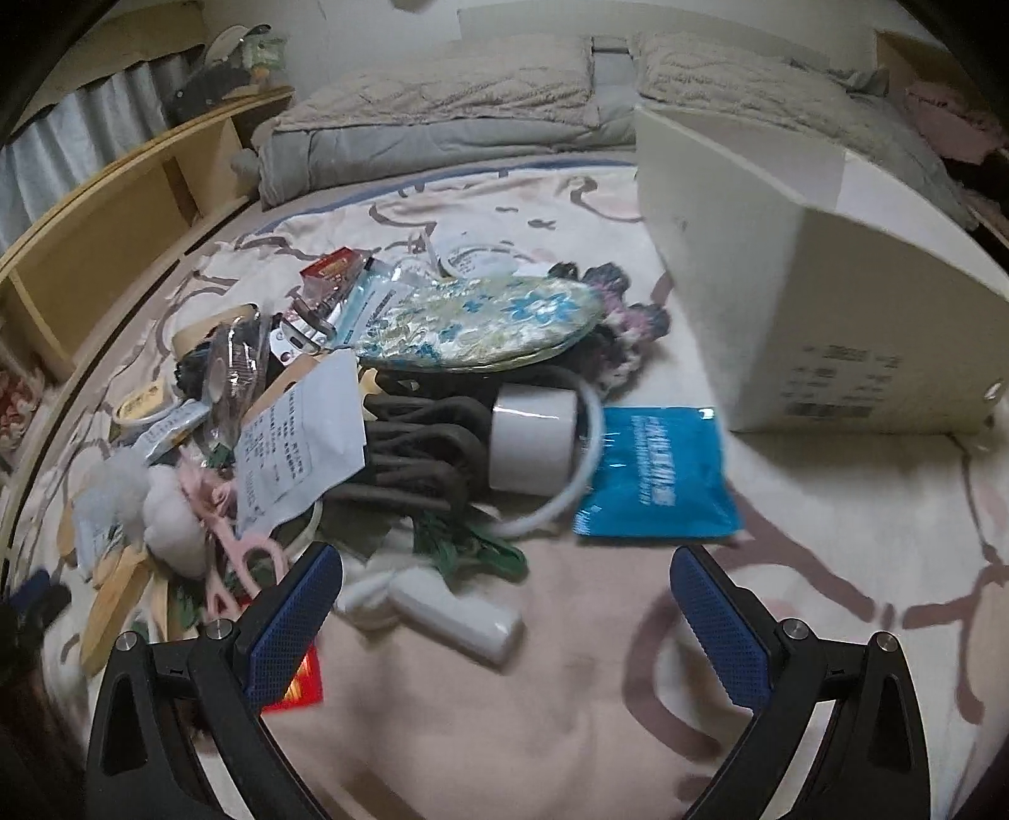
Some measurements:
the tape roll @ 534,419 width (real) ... 3.0cm
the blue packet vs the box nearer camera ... the box
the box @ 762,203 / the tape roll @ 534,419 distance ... 12.0cm
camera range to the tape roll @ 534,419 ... 14.0cm
